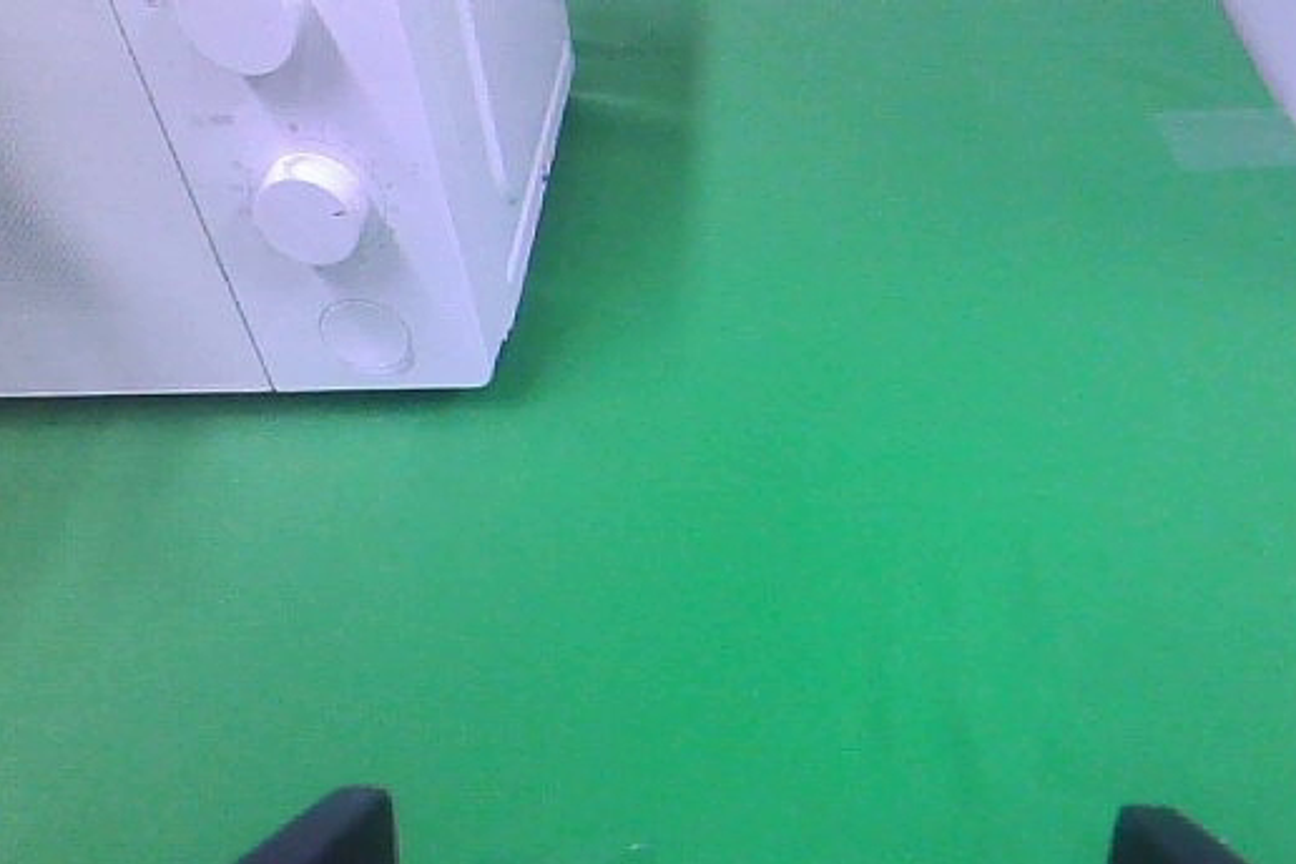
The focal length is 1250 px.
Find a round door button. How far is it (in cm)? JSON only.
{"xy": [312, 202], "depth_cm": 43.6}
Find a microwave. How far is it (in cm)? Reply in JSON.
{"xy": [222, 194], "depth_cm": 45.2}
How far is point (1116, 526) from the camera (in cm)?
48.2
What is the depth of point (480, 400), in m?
0.538
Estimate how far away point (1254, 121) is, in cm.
67.0
